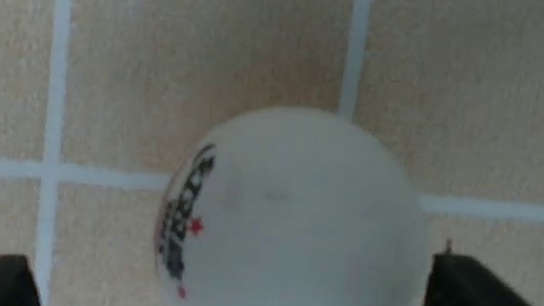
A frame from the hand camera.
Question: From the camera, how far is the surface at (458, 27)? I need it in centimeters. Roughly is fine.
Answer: The distance from the camera to the surface at (458, 27) is 16 centimeters.

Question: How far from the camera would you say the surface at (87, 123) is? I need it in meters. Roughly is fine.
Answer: The surface at (87, 123) has a depth from the camera of 0.15 meters.

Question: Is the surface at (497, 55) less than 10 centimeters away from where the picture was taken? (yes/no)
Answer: No.

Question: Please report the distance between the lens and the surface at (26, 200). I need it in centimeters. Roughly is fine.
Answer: The distance between the lens and the surface at (26, 200) is 16 centimeters.

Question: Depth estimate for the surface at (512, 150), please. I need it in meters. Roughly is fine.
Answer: The surface at (512, 150) is at a depth of 0.16 meters.

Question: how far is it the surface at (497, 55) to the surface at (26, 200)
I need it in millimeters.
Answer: The real-world distance between the surface at (497, 55) and the surface at (26, 200) is approximately 81 millimeters.

